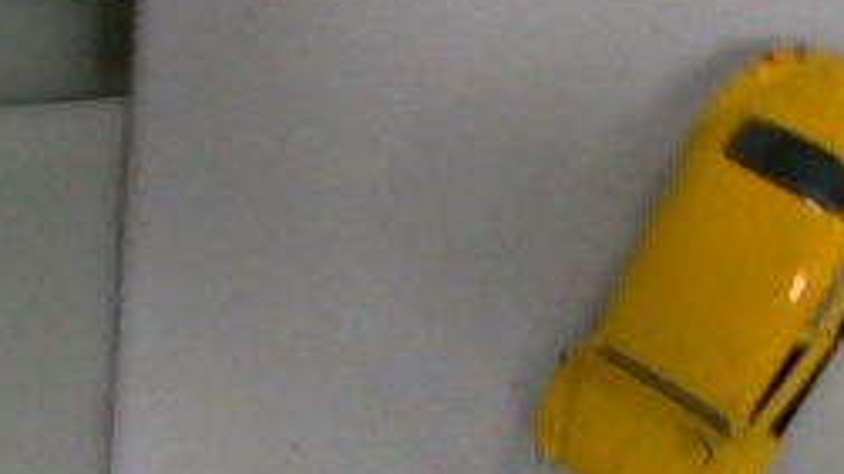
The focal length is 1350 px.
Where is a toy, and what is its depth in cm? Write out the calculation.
Position in the image: (798, 193)
Endpoints: (650, 222), (838, 339)
Apparent size = √((838 − 650)² + (339 − 222)²) = 221 px
Real size ≈ 4.2 cm
Distance = focal length × real size ÷ apparent size = 1350 × 4.2 ÷ 221 = 25.7 cm
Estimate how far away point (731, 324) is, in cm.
25.0
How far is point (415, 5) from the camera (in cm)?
31.8
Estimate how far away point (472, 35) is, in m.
0.31
